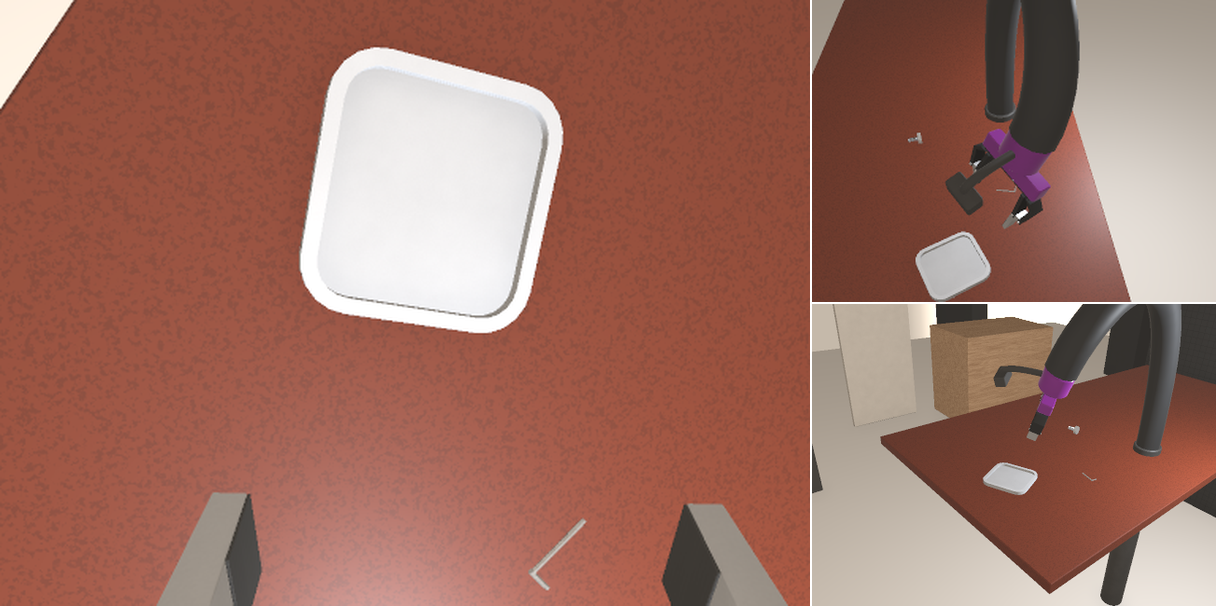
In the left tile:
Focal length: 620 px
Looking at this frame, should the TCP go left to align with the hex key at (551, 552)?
no
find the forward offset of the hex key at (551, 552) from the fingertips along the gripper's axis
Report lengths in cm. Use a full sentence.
In the pointing direction, the distance still to close between the jaws and the hex key at (551, 552) is 17.0 cm.
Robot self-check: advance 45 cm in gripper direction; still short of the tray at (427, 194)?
no
